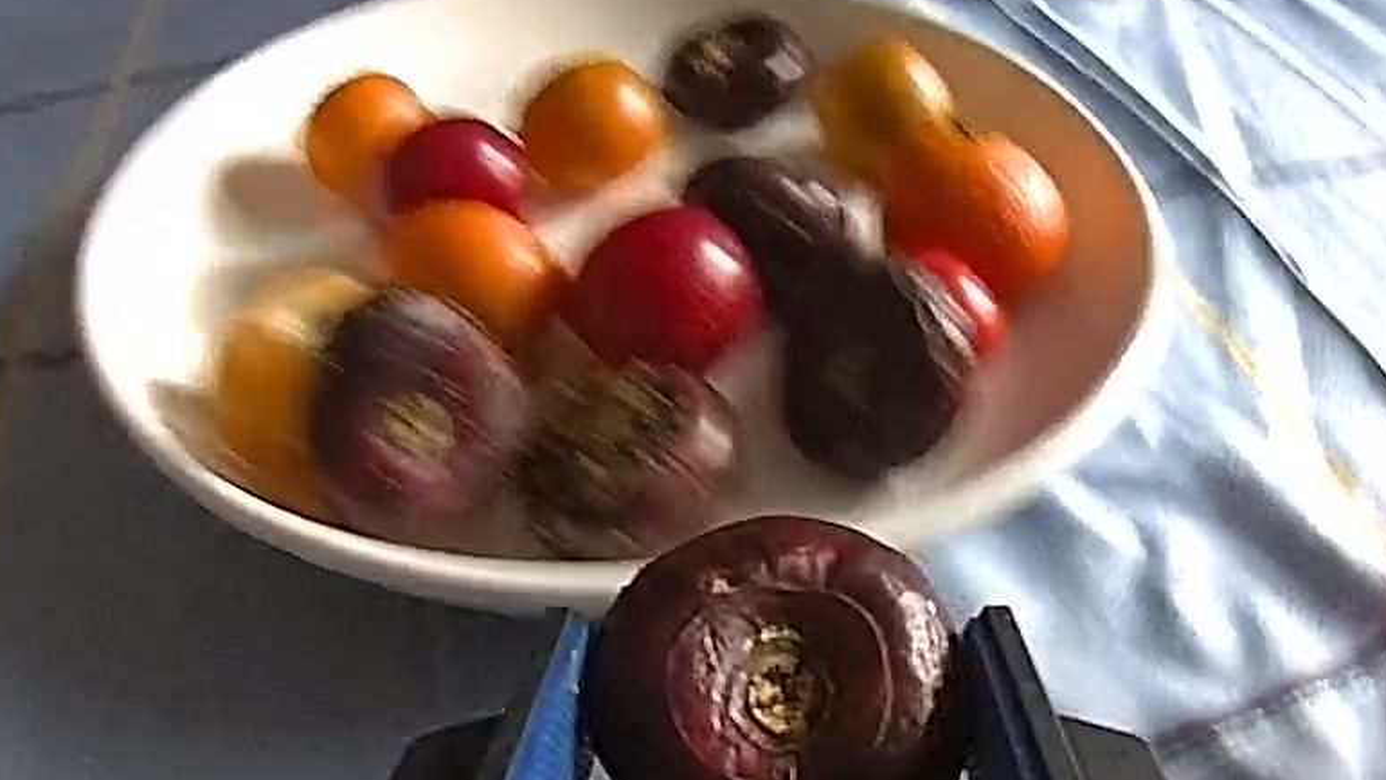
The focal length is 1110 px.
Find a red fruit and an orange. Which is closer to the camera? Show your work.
Red fruit: at (665, 290), depth ≈ 21.5 cm
Orange: at (594, 126), depth ≈ 27.5 cm
Compare the depths: 21.5 < 27.5
Closer: red fruit
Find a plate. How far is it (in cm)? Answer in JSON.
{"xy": [206, 209], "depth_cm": 26.2}
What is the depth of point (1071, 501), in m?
0.23
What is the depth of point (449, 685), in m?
0.19
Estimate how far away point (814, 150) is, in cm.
32.0
